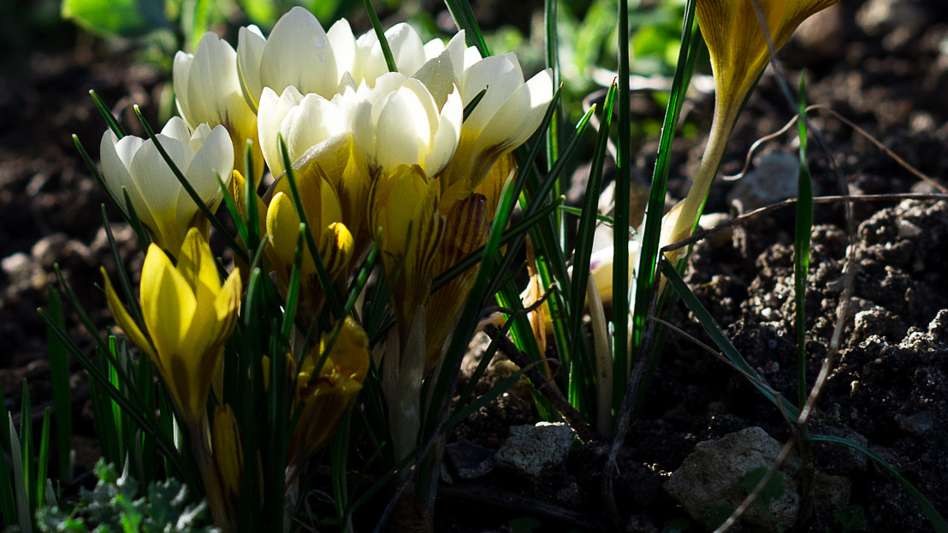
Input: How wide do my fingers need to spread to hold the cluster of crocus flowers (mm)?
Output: About 86 mm.
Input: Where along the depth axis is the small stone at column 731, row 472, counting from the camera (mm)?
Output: About 444 mm.
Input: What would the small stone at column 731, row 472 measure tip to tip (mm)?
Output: About 37 mm.
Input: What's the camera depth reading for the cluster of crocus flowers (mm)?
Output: About 396 mm.
